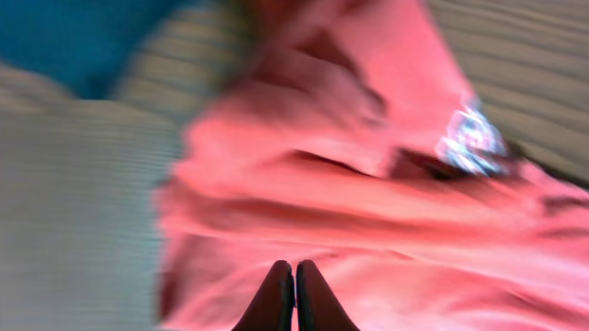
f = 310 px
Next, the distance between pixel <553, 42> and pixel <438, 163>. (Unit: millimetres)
106 millimetres or so.

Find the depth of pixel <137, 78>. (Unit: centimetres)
The depth is 17.4 centimetres.

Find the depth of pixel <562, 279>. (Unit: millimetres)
It's 228 millimetres away.

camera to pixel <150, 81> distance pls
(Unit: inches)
Somewhere near 6.9 inches.

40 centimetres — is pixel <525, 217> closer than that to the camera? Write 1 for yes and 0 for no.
1

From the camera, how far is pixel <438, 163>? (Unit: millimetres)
Somewhere near 200 millimetres.

